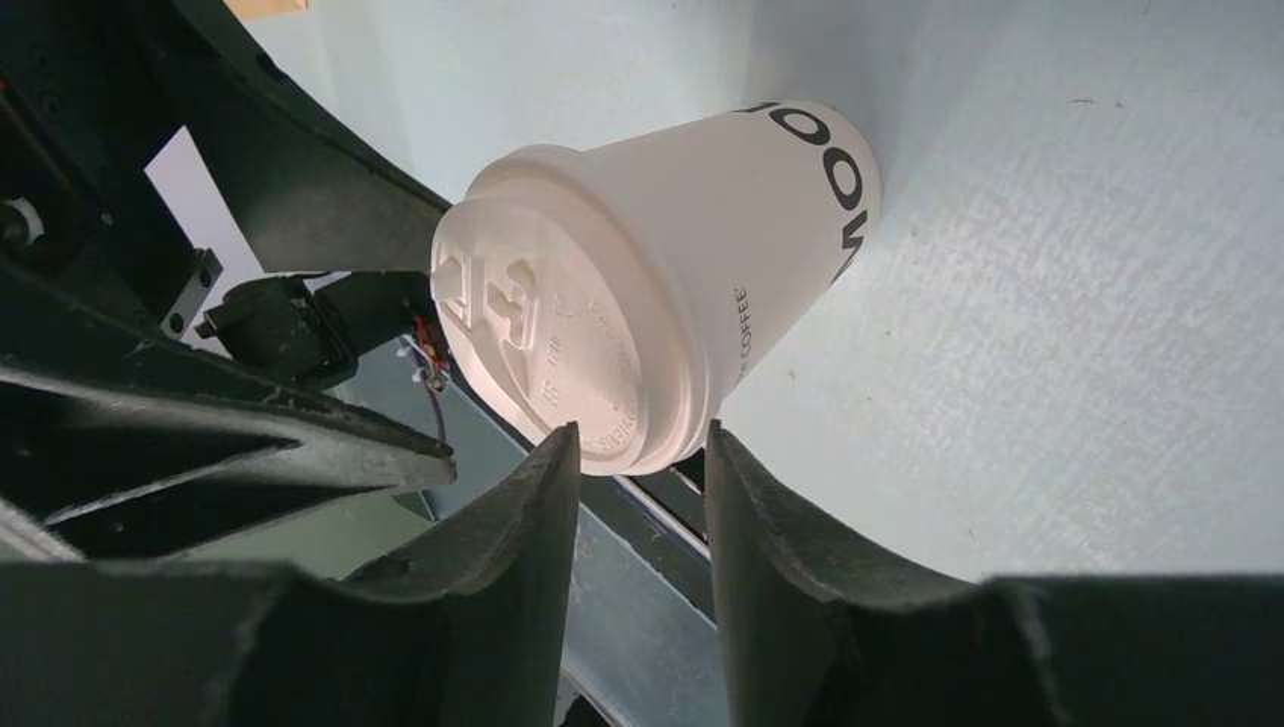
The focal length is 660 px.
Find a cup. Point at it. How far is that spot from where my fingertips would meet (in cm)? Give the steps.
Where the fingertips would meet: at (640, 438), depth ≈ 14.9 cm
Cup: at (639, 253), depth ≈ 13.7 cm
Ahead = object depth - fingertip depth = 13.7 - 14.9 = -1.2 cm
Right of the fingertips ≈ 0.0 cm
Down from the fingertips ≈ -4.0 cm
Straight-line distance = sqrt(ahead^2 + right^2 + down^2) = sqrt((-1.2)^2 + 0.0^2 + (-4.0)^2) = 4.2 cm
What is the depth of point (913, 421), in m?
0.25
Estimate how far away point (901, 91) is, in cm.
19.4
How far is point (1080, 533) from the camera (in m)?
0.22
